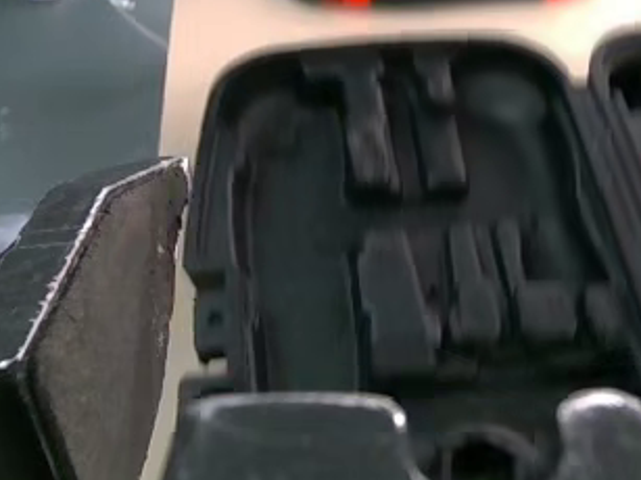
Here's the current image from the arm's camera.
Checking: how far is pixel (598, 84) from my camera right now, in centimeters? 30.9 cm
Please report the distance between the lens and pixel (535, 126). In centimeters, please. 31.4 cm
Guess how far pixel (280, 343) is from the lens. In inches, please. 10.8 in
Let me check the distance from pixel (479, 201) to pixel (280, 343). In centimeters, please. 8.7 cm
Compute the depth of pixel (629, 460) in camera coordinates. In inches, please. 1.9 in
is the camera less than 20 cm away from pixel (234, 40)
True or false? False
